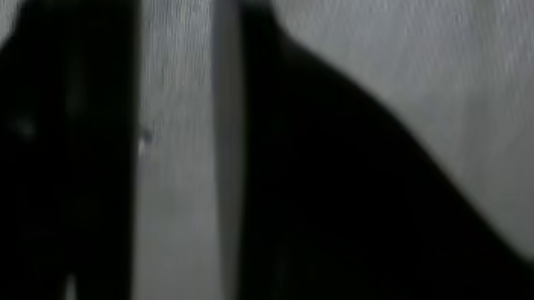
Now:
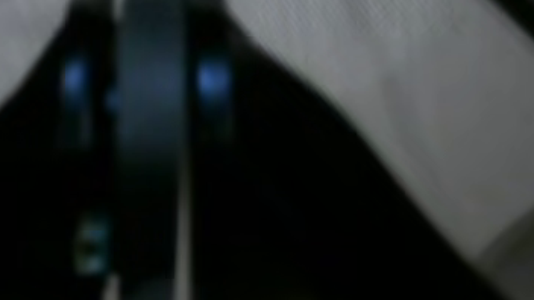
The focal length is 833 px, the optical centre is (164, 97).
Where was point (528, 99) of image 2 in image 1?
out of view
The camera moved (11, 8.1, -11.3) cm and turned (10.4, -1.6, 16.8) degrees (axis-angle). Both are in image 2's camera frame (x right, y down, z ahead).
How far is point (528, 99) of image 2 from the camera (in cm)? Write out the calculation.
Same point in image 1: out of view, so can't triangulate
Depth ≈ 106.6 cm
